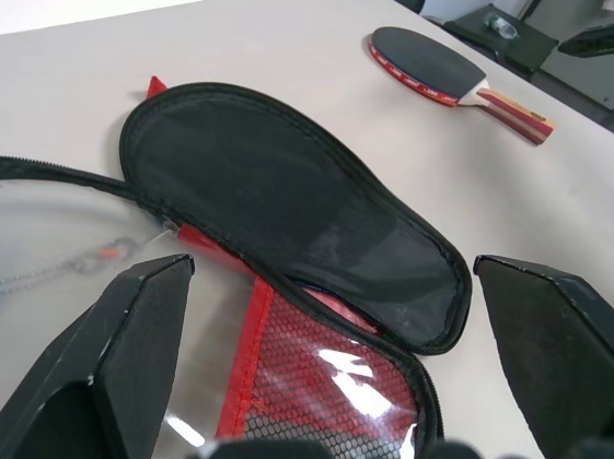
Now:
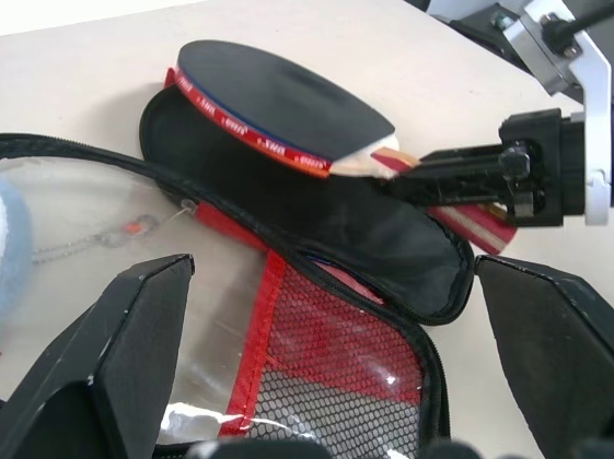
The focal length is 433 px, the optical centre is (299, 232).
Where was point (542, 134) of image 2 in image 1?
moved
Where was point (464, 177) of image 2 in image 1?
moved
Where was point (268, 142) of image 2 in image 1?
moved
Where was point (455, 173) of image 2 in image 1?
moved
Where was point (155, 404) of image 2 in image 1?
on the gripper
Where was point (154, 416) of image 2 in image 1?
on the gripper
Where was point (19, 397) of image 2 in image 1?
on the gripper
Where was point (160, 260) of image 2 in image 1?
on the gripper
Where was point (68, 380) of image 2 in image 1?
on the gripper
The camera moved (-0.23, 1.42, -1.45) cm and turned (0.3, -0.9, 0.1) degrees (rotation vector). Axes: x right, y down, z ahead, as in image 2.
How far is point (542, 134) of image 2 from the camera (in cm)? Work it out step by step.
In image 1: it moved, so can't triangulate
Depth ≈ 19.0 cm
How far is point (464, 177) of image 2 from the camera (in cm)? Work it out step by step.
In image 1: it moved, so can't triangulate
Depth ≈ 21.7 cm
